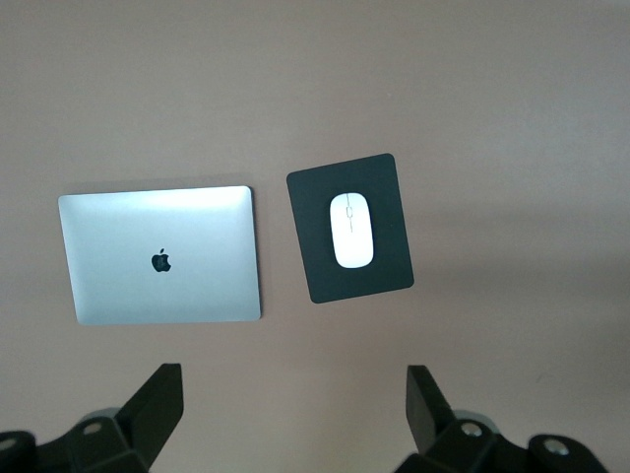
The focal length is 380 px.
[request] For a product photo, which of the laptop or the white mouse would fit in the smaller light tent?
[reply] The white mouse.
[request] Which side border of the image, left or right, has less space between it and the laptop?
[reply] Left.
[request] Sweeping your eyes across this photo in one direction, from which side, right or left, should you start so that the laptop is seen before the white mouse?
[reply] Left.
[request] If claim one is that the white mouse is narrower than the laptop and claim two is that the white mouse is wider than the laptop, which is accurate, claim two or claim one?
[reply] Claim one.
